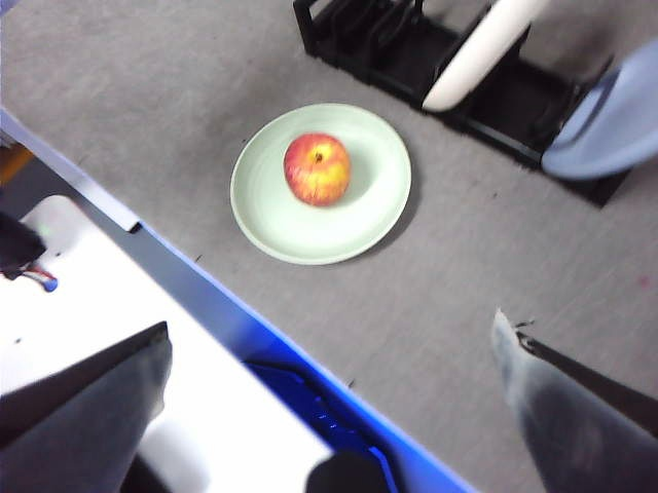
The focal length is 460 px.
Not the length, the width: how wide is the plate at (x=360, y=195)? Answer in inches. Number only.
7.8

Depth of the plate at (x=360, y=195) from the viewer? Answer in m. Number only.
0.512

